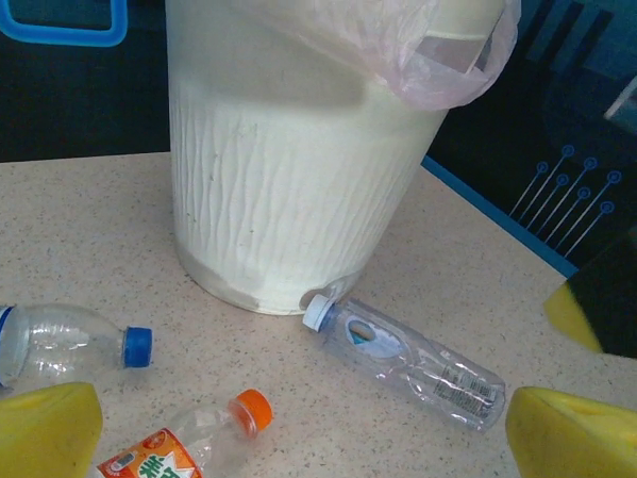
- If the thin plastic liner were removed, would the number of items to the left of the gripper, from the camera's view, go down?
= no
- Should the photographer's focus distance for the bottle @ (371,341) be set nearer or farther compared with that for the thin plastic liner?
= farther
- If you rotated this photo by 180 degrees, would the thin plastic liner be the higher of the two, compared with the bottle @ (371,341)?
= no
